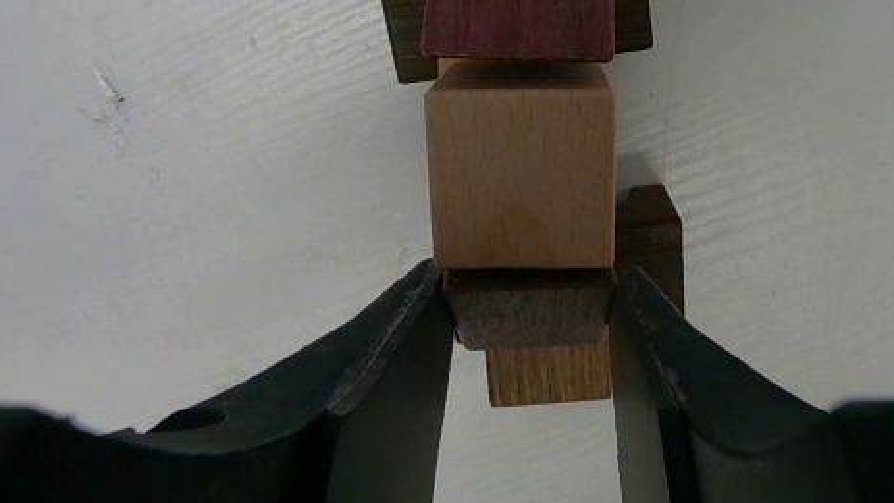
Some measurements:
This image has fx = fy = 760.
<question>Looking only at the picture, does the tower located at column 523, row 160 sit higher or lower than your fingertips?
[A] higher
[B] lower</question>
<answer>A</answer>
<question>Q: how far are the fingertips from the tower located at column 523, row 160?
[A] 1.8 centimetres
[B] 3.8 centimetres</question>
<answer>B</answer>
